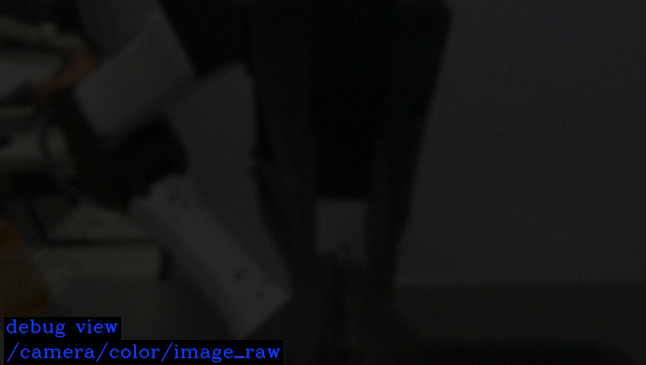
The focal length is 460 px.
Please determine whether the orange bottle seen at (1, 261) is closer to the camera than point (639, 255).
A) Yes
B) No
A

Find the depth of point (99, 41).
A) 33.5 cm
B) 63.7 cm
B

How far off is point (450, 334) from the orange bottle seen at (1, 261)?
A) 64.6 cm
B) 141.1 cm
A

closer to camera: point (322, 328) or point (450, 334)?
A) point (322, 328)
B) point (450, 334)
A

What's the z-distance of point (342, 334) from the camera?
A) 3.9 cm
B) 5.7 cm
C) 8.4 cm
C

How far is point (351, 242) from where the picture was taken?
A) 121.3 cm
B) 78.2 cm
B

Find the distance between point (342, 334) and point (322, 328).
0.4 cm

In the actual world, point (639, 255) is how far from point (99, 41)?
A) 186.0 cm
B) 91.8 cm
B

